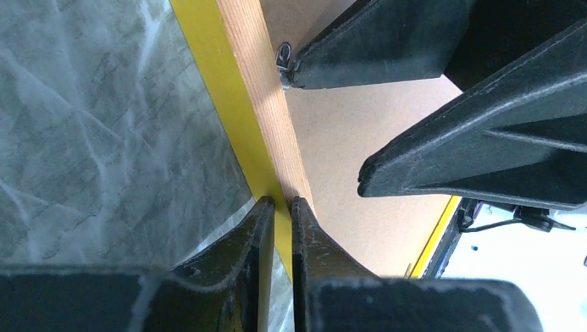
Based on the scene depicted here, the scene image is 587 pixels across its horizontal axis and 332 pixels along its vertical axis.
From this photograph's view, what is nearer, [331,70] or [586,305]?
[331,70]

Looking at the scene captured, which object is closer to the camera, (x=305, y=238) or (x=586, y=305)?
(x=305, y=238)

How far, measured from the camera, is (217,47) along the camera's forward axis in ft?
0.34

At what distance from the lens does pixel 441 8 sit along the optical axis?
0.14m

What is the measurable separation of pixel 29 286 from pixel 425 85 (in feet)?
0.86

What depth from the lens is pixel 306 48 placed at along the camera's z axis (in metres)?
0.13

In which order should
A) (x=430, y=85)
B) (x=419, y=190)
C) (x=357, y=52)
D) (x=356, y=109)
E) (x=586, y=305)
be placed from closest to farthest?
(x=419, y=190) < (x=357, y=52) < (x=356, y=109) < (x=430, y=85) < (x=586, y=305)

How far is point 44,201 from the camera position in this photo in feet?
0.30

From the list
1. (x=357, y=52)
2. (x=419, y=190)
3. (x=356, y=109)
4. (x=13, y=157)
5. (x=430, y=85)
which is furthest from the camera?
(x=430, y=85)

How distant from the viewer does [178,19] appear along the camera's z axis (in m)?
0.10

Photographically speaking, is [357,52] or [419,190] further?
[357,52]

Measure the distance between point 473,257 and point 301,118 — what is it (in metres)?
1.01

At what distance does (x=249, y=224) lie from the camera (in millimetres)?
109

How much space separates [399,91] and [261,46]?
138 mm

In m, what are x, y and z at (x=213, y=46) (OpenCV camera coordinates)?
(-0.023, -0.034, 0.104)

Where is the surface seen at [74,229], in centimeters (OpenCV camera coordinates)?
(-5.9, 1.7, 9.9)

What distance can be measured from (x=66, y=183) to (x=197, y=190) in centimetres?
4.4

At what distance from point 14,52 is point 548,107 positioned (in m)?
0.13

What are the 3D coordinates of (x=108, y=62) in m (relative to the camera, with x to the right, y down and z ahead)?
(-0.047, -0.027, 0.093)

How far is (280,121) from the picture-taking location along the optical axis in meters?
0.12

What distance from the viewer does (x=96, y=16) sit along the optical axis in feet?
0.29

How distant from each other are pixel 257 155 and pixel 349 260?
60mm

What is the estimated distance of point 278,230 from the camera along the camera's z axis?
0.16m
